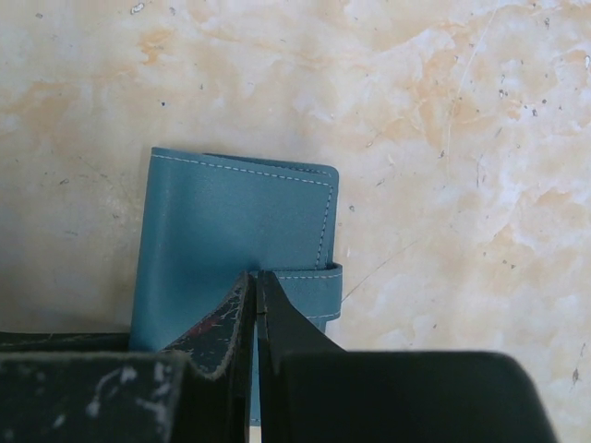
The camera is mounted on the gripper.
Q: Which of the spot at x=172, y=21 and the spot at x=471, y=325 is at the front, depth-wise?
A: The spot at x=172, y=21
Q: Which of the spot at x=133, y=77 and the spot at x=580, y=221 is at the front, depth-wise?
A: The spot at x=133, y=77
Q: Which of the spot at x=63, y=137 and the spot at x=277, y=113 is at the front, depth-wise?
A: The spot at x=63, y=137
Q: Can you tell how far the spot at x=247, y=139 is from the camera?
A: About 16.4 cm
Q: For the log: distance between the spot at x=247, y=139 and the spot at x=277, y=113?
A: About 1.7 cm
